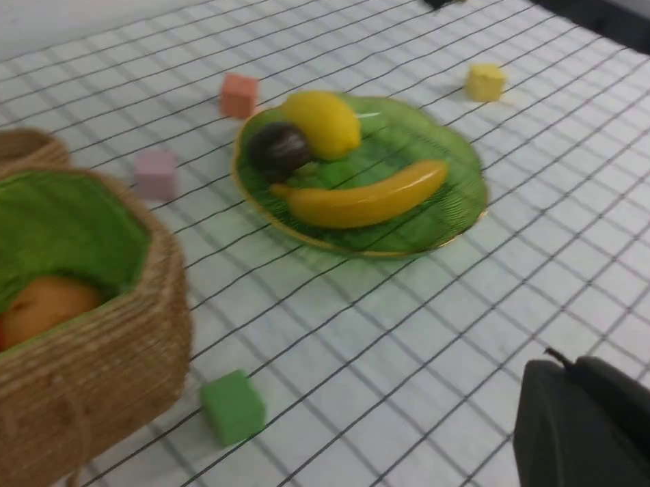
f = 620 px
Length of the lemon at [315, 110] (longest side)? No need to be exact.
around 8 centimetres
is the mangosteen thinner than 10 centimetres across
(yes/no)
Yes
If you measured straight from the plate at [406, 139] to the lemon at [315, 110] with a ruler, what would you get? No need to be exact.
The distance is about 12 centimetres.
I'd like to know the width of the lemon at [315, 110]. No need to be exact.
The lemon at [315, 110]: about 5 centimetres.
